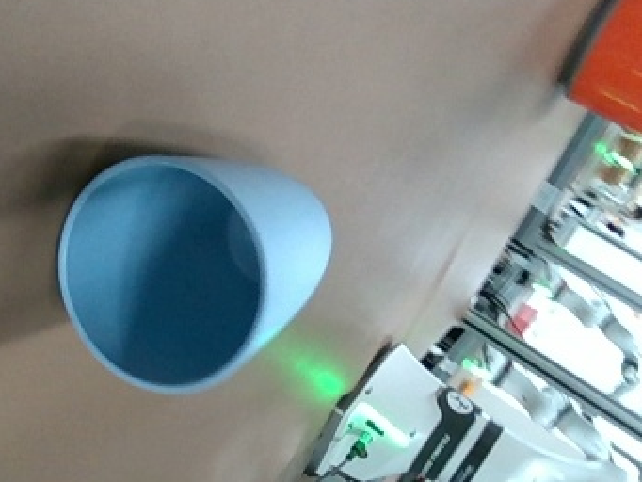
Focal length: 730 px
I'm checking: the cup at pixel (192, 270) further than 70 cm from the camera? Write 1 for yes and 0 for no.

0

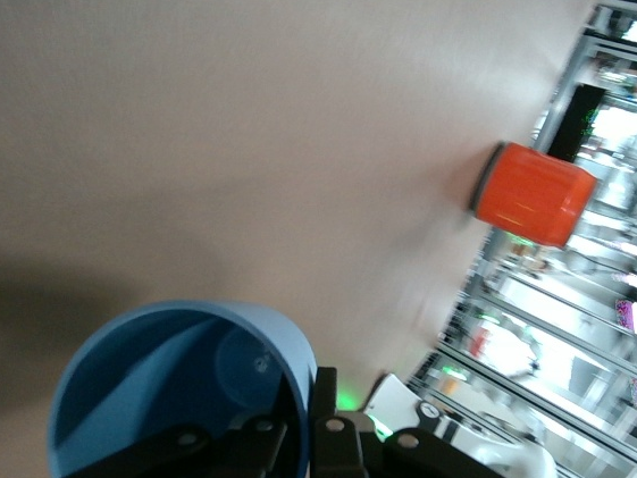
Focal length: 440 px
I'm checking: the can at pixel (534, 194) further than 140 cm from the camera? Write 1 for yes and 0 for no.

0

